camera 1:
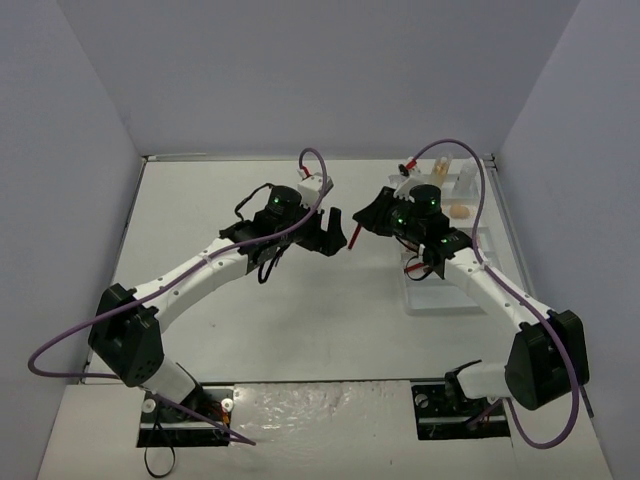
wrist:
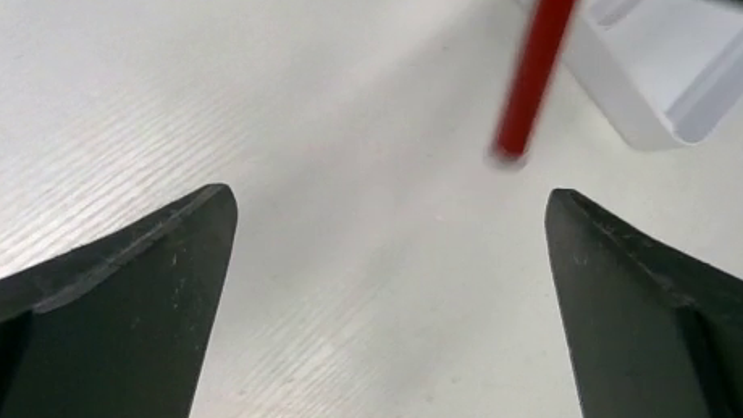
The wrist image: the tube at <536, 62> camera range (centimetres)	15.7
